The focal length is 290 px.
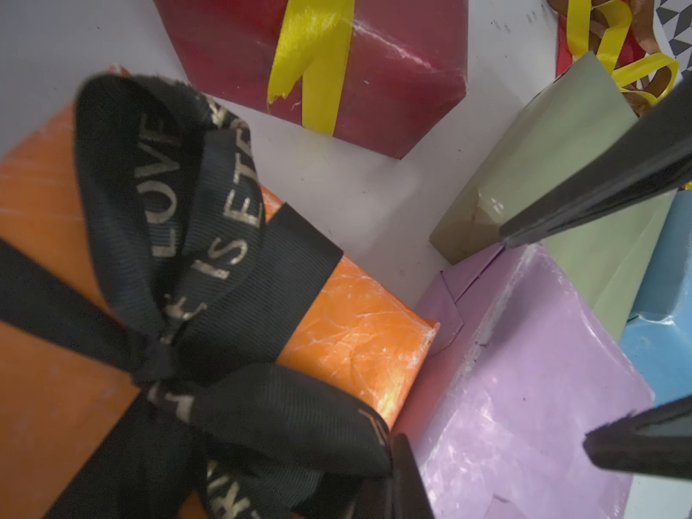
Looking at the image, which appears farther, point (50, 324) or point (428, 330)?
point (428, 330)

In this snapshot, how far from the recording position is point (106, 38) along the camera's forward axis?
17.0 centimetres

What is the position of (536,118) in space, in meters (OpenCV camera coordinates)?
(0.130, -0.090, 0.192)

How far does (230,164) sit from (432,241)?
159 mm

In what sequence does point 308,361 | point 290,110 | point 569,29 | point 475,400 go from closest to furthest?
point 308,361 < point 475,400 < point 290,110 < point 569,29

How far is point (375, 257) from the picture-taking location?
0.199 meters

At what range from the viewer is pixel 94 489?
7.4 cm

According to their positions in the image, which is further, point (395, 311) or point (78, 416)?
point (395, 311)

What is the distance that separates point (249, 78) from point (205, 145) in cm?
8.9

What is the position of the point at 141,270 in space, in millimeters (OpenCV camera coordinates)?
(-53, 3, 80)

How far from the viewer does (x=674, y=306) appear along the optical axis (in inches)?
7.10

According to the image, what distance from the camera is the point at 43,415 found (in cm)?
7.9

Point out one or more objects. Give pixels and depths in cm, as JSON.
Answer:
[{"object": "dark red box", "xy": [385, 67], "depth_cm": 13.8}, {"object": "yellow ribbon", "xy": [318, 67], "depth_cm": 14.5}]

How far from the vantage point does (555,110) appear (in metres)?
0.190

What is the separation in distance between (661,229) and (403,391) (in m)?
0.262

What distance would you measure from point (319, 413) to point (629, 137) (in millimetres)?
106

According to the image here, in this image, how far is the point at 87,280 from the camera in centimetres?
8.7

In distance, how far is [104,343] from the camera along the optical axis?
84 mm
